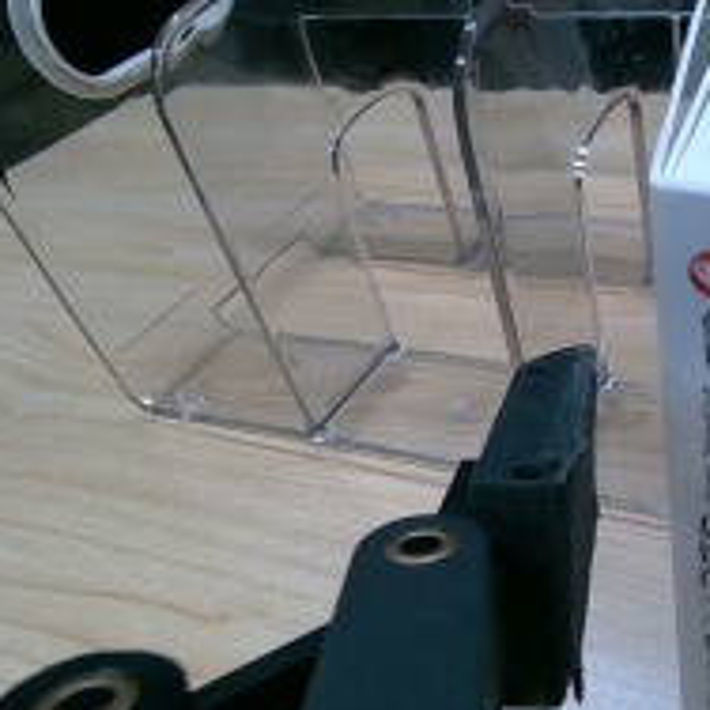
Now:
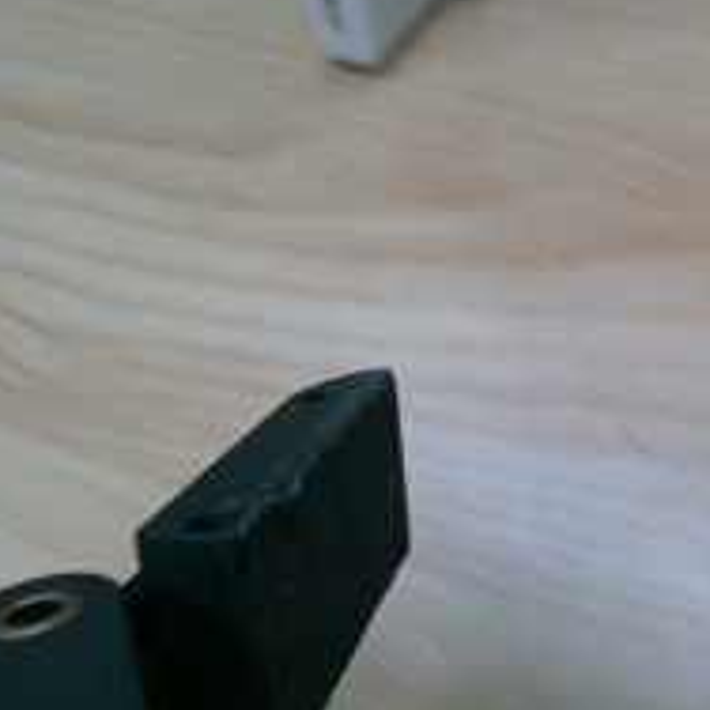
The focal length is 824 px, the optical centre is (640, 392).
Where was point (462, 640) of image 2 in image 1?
out of view
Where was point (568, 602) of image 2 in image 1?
out of view
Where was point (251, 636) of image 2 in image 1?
on the gripper
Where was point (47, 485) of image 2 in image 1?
out of view
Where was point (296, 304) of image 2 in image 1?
out of view
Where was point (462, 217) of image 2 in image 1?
out of view
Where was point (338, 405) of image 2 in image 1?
on the gripper
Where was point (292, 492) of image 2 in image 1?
on the gripper
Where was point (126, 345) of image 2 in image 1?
out of view
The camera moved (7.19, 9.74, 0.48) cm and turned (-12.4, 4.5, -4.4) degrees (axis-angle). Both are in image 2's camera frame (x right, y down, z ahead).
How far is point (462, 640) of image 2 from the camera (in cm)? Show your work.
Match in image 1: out of view, so can't triangulate
Depth by eye ≈ 11.6 cm
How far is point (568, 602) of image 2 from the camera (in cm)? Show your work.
Match in image 1: out of view, so can't triangulate
Depth by eye ≈ 11.9 cm
